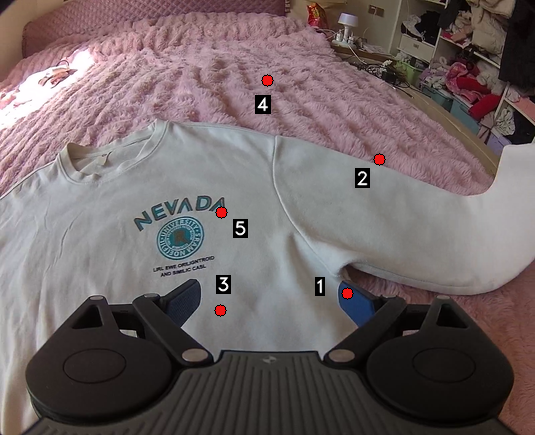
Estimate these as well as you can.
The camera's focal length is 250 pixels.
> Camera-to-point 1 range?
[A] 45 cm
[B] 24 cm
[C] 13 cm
[C] 13 cm
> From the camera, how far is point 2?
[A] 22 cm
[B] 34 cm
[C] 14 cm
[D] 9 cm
[B] 34 cm
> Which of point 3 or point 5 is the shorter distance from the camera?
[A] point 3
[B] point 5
[A] point 3
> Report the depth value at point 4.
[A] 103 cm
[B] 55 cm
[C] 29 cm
[B] 55 cm
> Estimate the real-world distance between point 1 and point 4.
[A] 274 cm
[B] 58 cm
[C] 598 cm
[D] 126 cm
[B] 58 cm
